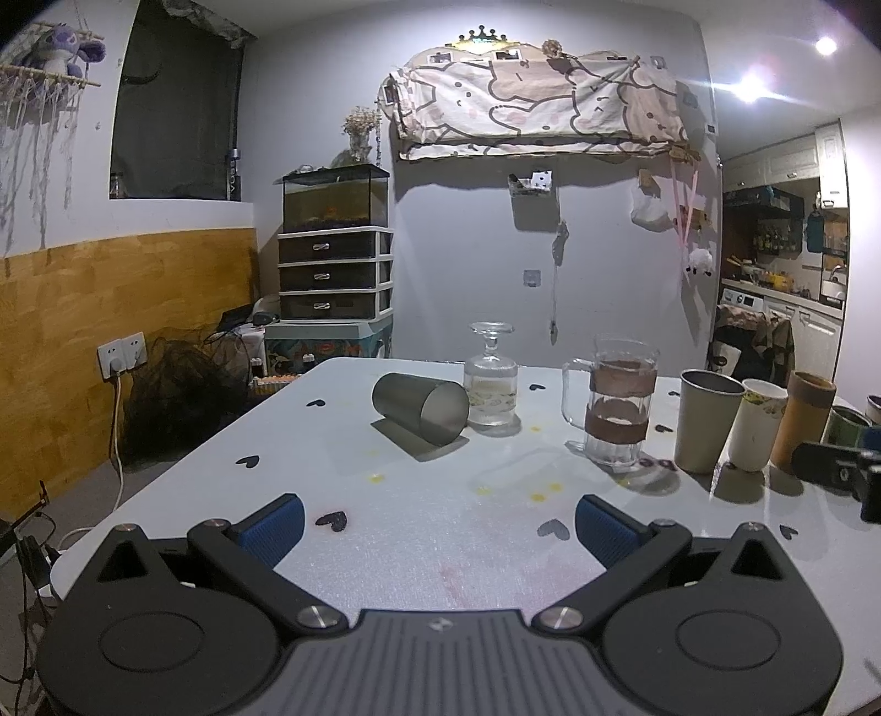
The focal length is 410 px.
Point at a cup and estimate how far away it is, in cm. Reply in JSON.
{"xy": [420, 407], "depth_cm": 44.1}
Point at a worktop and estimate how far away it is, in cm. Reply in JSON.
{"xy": [430, 551], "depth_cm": 30.8}
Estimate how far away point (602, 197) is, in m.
1.120
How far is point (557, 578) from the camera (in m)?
0.275
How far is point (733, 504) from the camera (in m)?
0.337
